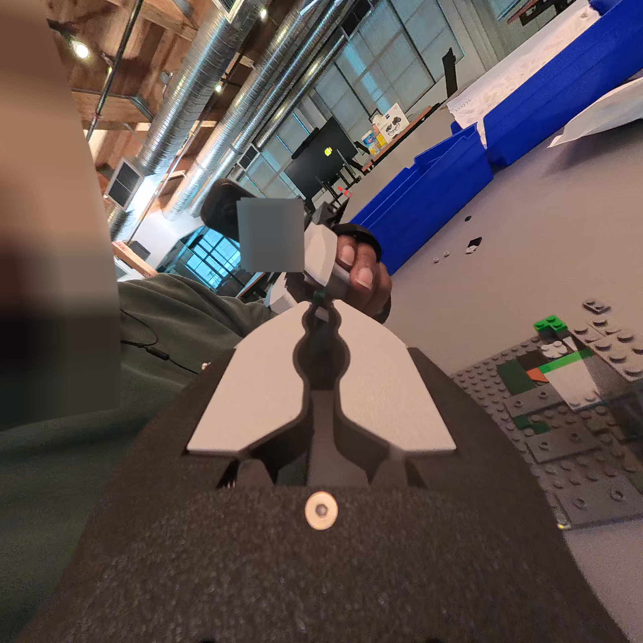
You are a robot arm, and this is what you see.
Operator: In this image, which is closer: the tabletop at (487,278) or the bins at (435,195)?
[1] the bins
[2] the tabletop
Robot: 2
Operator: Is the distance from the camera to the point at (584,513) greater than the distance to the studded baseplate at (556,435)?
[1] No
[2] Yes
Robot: 1
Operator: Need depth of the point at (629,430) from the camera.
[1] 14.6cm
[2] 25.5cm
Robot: 1
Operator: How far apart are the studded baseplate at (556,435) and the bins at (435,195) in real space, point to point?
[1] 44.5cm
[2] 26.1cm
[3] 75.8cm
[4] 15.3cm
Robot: 1
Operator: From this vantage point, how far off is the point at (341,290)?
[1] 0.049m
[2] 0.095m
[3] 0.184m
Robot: 3
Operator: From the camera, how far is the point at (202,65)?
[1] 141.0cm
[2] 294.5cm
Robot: 2
